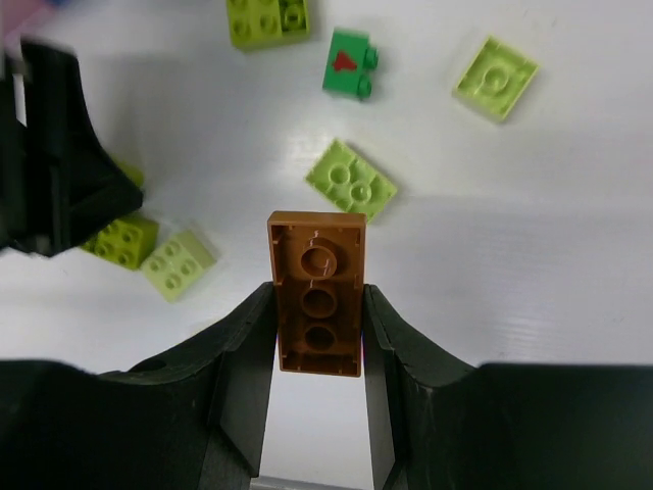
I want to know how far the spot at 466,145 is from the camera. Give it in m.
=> 0.239 m
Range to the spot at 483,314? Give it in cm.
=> 25.7 cm
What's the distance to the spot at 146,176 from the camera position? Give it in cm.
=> 27.8 cm
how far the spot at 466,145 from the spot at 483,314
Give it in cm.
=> 10.7 cm
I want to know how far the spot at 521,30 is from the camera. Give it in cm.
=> 22.2 cm
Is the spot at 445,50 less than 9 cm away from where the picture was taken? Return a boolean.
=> false
